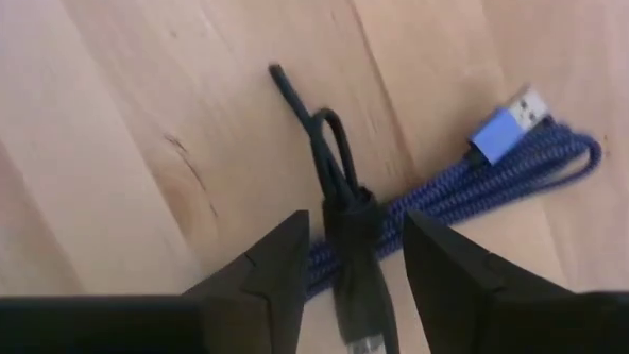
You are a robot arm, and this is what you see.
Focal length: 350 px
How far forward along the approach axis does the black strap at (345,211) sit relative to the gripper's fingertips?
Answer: 0.3 inches
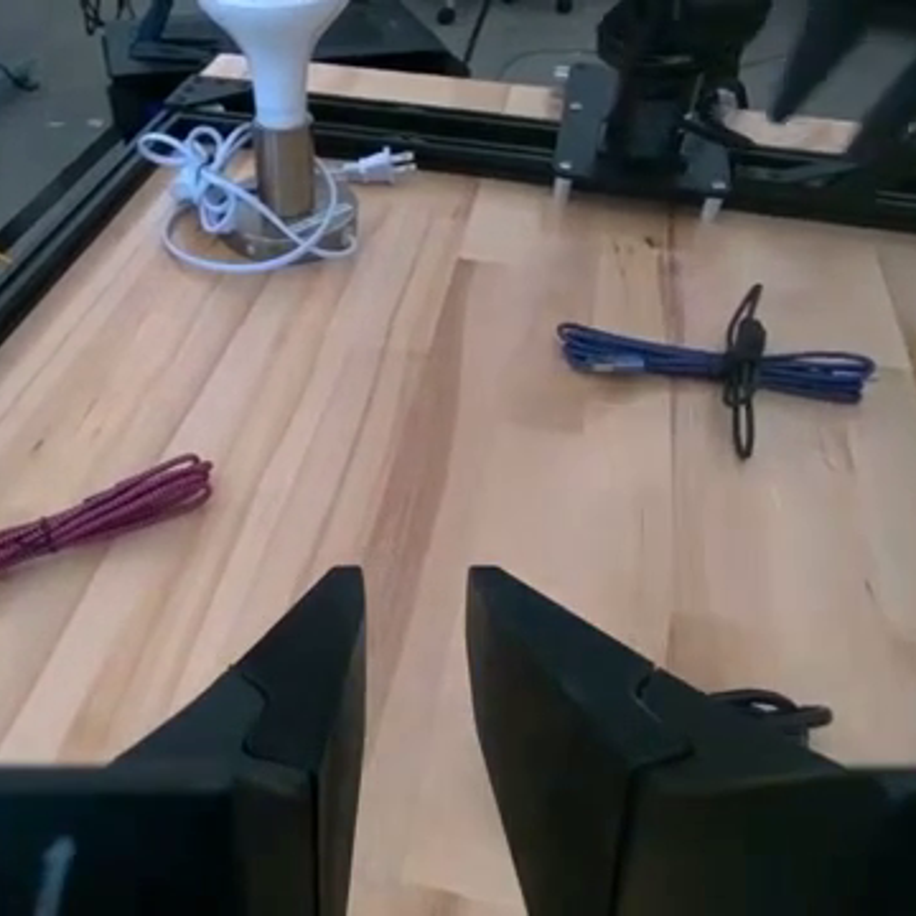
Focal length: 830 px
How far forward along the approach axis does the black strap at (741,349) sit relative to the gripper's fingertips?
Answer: 14.4 inches
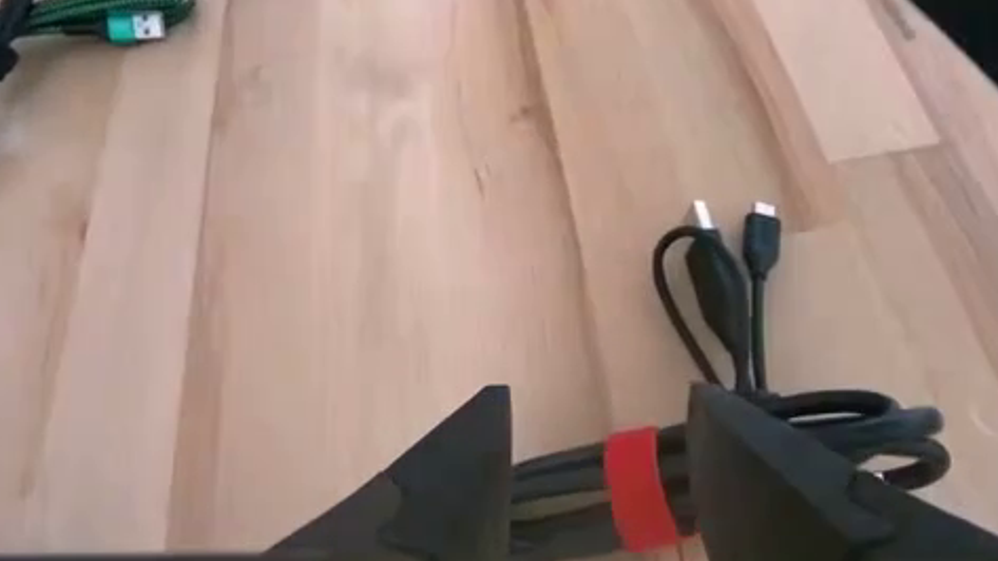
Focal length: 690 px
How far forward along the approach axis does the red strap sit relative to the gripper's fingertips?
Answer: 1.6 inches
